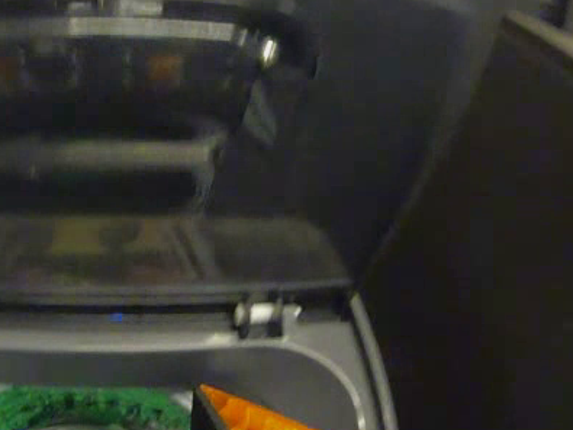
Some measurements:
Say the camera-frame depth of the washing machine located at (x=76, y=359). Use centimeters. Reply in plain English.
In camera coordinates, the washing machine located at (x=76, y=359) has a depth of 25.6cm.
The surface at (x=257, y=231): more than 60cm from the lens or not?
no
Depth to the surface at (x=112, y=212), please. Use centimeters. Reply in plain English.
The camera sees the surface at (x=112, y=212) at a depth of 23.3cm.
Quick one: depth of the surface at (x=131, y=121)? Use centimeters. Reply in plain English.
In camera coordinates, the surface at (x=131, y=121) has a depth of 19.6cm.
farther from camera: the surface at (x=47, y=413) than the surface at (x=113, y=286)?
no
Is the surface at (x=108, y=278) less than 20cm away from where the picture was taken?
no
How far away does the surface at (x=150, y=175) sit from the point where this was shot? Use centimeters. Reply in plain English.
The distance between the lens and the surface at (x=150, y=175) is 22.2cm.
